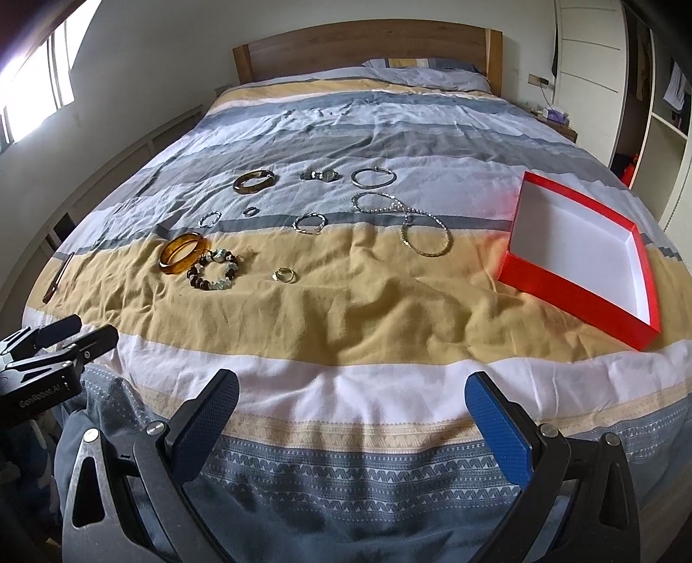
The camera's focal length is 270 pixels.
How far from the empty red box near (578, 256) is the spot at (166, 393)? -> About 18.1 in
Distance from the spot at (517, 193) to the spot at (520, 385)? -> About 11.8 in
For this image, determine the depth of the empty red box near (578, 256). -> About 9.5 in
